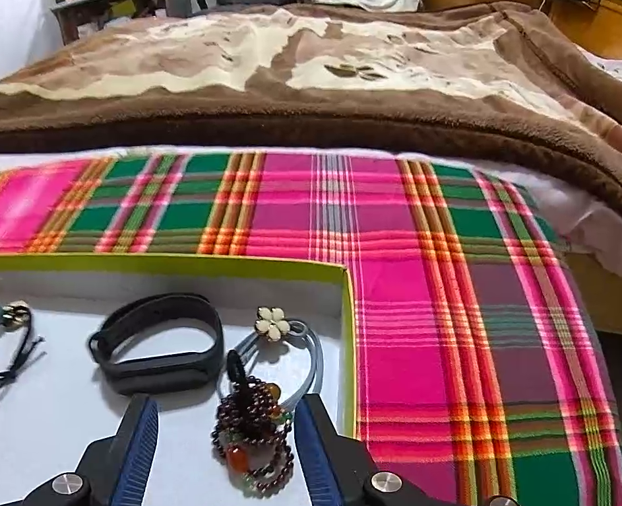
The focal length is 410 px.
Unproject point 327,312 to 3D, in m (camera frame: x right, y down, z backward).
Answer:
(0.008, 0.029, -0.200)

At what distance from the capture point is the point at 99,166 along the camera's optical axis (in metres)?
0.341

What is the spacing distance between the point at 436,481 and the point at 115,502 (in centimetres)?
13.2

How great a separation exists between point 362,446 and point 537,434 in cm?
12.6

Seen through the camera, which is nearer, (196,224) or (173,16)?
(196,224)

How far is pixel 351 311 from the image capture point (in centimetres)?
17.2

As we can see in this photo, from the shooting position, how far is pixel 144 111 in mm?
468

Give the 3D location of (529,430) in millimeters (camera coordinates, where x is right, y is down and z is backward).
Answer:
(110, 78, -162)

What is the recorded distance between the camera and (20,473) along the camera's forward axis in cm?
12.8

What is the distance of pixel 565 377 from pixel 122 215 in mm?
313

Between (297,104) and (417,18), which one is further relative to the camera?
(417,18)

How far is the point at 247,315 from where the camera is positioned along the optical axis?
203 millimetres

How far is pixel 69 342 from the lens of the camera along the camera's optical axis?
7.36 inches

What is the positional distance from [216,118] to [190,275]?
1.047 ft

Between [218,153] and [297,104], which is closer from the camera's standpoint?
[218,153]

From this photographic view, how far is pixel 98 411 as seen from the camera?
6.23 inches

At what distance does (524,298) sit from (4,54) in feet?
7.402

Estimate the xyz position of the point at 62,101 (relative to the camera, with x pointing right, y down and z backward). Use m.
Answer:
(-0.454, -0.310, -0.635)

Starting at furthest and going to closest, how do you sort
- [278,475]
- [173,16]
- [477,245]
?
[173,16], [477,245], [278,475]

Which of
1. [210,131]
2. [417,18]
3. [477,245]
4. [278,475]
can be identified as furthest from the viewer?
[417,18]

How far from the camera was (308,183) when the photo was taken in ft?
1.013

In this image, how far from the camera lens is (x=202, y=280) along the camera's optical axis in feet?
0.655

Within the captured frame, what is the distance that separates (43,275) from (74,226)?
8.1 centimetres
